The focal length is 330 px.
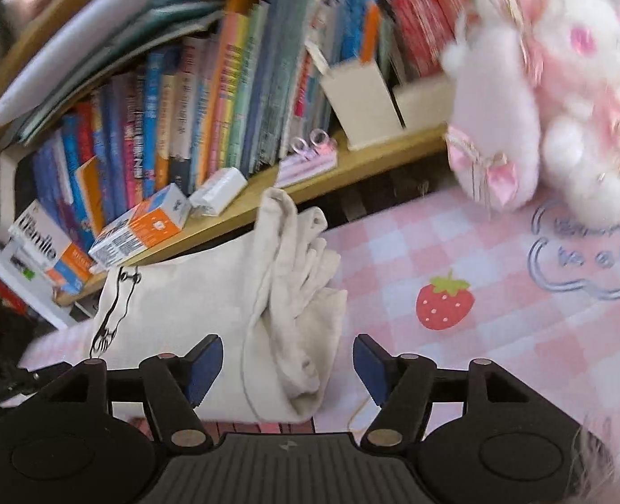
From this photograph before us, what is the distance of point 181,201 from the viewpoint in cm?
37.8

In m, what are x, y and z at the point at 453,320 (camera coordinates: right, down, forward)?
(0.088, 0.041, 0.186)

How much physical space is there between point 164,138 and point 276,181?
0.144 metres

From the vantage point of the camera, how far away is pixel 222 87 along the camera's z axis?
1.009 feet

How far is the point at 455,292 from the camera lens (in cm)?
19.9

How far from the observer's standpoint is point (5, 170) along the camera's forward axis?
1.018 ft

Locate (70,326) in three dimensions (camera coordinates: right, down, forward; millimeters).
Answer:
(-393, 123, 438)

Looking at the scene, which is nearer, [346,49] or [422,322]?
[422,322]

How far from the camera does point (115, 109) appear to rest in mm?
307

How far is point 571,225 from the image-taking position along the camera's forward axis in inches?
7.20

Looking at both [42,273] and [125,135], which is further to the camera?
[42,273]

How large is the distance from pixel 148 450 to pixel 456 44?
277mm

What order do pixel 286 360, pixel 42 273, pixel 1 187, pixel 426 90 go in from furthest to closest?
pixel 42 273, pixel 1 187, pixel 426 90, pixel 286 360

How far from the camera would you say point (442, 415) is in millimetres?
145

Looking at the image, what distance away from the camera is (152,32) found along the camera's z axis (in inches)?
8.70

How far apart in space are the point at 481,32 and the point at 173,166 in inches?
13.77

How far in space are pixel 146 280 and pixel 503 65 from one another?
34.5cm

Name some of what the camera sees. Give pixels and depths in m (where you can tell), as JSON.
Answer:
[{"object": "red strawberry", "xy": [444, 302], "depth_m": 0.198}, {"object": "rolled hem", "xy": [297, 303]}]
